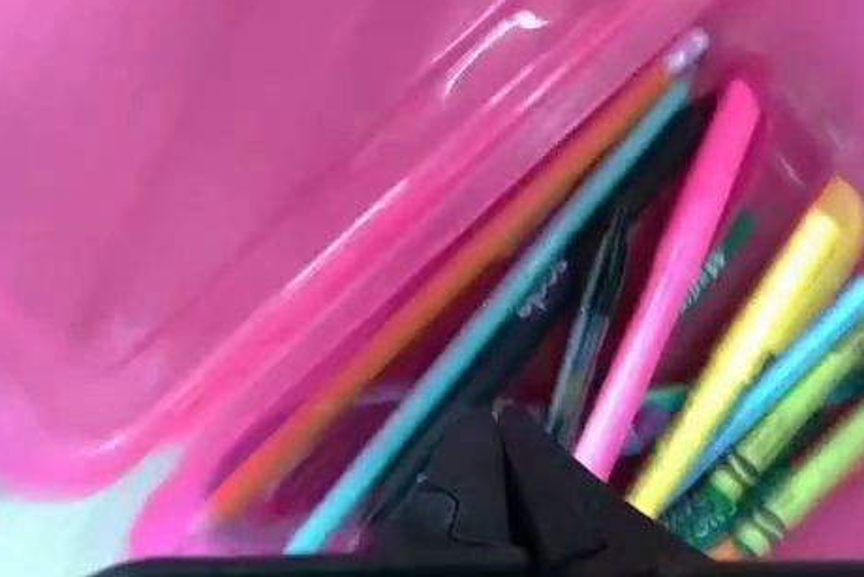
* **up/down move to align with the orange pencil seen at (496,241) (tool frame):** 25 mm up
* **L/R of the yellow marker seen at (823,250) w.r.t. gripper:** right
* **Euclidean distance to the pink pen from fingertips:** 77 mm
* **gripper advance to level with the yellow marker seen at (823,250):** 57 mm
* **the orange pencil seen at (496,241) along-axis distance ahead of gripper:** 54 mm
